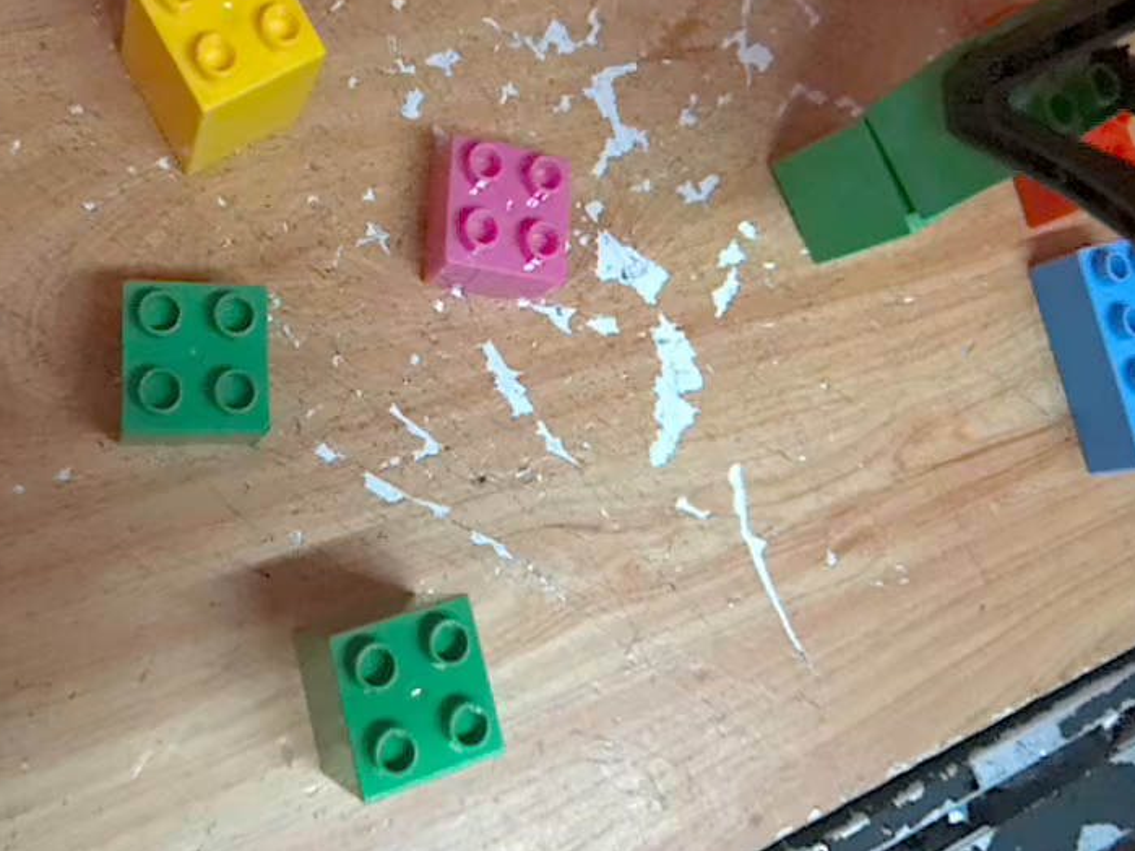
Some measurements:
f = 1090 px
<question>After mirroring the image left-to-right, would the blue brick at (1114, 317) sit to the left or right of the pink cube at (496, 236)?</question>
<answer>left</answer>
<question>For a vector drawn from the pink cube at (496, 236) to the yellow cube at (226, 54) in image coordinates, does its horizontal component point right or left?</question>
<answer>left</answer>
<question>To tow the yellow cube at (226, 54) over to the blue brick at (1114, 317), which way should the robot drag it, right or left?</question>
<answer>right</answer>
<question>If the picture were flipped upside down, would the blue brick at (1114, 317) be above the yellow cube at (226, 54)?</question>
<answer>yes</answer>
